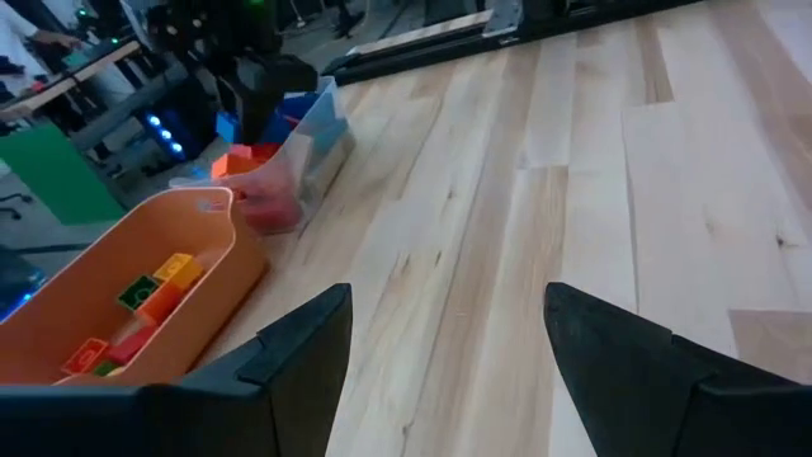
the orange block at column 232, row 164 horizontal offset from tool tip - 0.180 m to the left.
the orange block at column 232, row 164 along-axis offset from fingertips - 0.291 m.
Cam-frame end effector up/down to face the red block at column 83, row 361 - Down.
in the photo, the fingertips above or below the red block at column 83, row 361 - Above.
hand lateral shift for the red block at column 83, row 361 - 0.291 m to the left.
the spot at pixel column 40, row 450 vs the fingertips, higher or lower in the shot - Lower.
